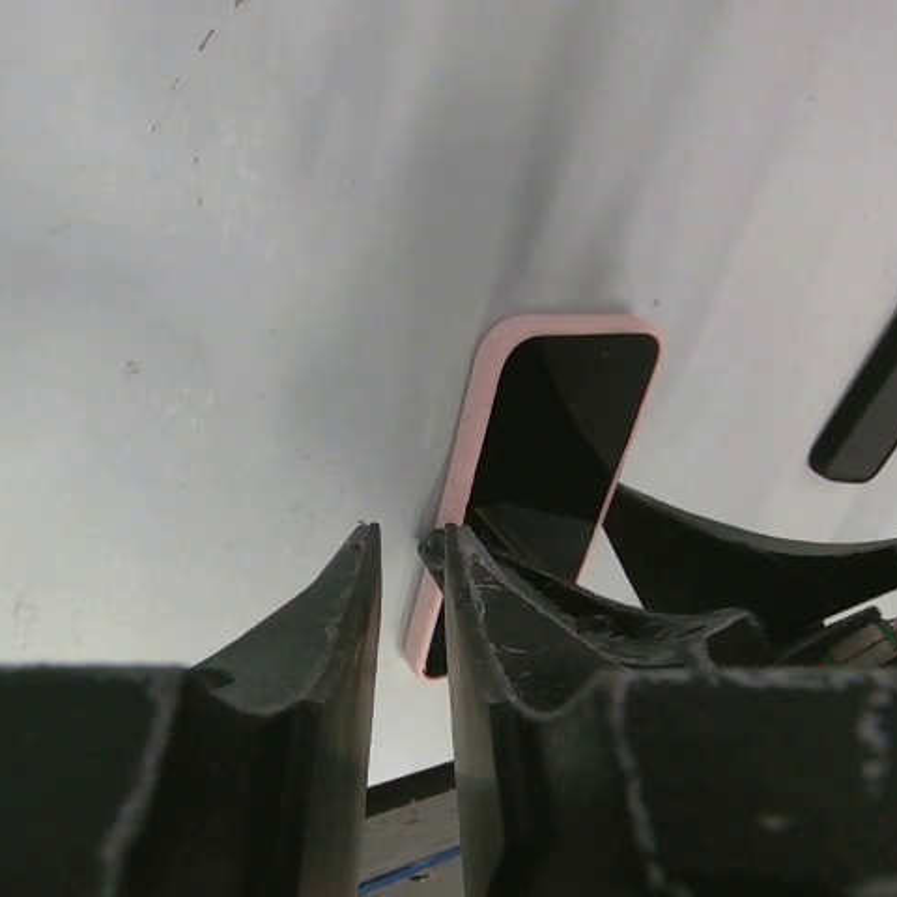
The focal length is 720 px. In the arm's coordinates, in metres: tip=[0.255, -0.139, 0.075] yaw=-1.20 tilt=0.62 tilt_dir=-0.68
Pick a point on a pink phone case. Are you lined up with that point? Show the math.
Pink phone case: pixel (512, 331)
Going straight down, the gripper lands at: (284, 395)
Error right in the image ≈ 0.073 m
Error up in the image ≈ 0.003 m
Image right, in the arm's axes = (cos(yaw), sin(yaw)) = (cos(-1.20), sin(-1.20)) = (0.362, -0.932)
Image up, in the arm's axes = (-sin(yaw), cos(yaw)) = (0.932, 0.362)
Move = error right × image right + error up × image up = 0.073 × (0.362, -0.932) + 0.003 × (0.932, 0.362) = (0.029, -0.067) m
New position = tip + move = (0.255, -0.139) + (0.029, -0.067) = (0.284, -0.206) m
Distance to move = √(0.029² + (-0.067)²) = 0.073 m
Lined up (within 0.02 m)? 0.073 ≥ 0.02, so no
